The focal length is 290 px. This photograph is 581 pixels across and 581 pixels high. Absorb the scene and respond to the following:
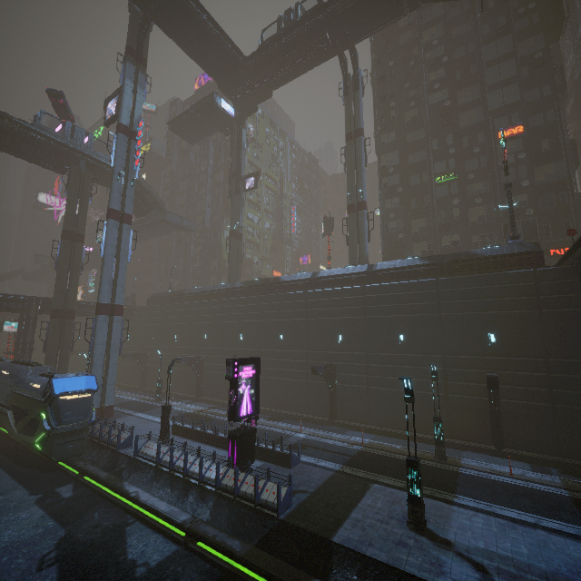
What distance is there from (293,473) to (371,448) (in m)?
6.47

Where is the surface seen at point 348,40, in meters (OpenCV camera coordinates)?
(6.52, -28.28, 32.84)

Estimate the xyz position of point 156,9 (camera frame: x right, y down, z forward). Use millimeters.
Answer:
(-13771, -28895, 29875)

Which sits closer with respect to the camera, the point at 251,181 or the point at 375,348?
the point at 375,348

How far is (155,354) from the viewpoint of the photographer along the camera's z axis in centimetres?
4203

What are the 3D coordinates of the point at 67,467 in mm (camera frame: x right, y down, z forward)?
(-13917, 11083, 18141)

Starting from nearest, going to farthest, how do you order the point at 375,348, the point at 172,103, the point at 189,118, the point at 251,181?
the point at 375,348 < the point at 251,181 < the point at 189,118 < the point at 172,103

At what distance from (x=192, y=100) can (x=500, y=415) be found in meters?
79.2

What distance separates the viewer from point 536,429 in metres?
18.8

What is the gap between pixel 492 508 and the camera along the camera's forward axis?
12.5 metres

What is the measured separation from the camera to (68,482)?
16766 millimetres

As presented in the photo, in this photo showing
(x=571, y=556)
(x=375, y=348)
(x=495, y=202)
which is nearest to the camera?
(x=571, y=556)

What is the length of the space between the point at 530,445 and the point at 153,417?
29147mm

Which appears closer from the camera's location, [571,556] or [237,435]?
[571,556]

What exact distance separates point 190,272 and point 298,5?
4148cm

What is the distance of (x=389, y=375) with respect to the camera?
78.9 ft

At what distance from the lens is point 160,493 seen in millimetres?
15000

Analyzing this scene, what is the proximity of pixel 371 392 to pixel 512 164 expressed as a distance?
89.1 feet

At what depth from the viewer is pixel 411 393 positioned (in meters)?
11.9

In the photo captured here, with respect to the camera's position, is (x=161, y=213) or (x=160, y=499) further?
(x=161, y=213)

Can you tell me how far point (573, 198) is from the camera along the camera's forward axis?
27859mm

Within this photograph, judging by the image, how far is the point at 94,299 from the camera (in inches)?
2416

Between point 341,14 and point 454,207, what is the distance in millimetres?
23879
